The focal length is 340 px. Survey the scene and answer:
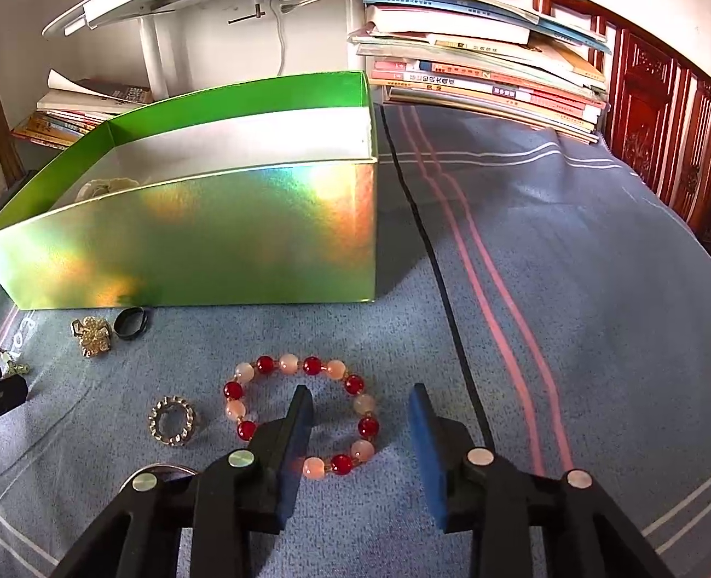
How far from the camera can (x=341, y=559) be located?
0.278 ft

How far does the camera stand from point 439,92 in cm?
35.3

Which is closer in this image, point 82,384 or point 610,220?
point 82,384

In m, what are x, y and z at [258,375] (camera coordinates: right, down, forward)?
(-0.042, 0.037, 0.137)

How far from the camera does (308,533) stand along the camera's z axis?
9.2 centimetres

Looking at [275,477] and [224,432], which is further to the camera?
[224,432]

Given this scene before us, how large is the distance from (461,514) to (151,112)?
0.373m

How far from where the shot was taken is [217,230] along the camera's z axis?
0.128 meters

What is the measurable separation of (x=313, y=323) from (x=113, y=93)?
0.598 metres

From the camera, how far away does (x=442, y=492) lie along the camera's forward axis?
0.217ft

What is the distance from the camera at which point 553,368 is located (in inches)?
5.19

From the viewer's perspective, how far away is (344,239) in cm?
13.3

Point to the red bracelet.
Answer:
(368,427)

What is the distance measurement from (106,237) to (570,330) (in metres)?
0.231

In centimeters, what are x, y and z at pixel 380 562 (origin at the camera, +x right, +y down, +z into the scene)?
(0.8, 9.0, 8.4)

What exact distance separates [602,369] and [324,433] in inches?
5.26

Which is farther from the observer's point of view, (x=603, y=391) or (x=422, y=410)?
(x=603, y=391)

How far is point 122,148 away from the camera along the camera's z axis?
0.907ft
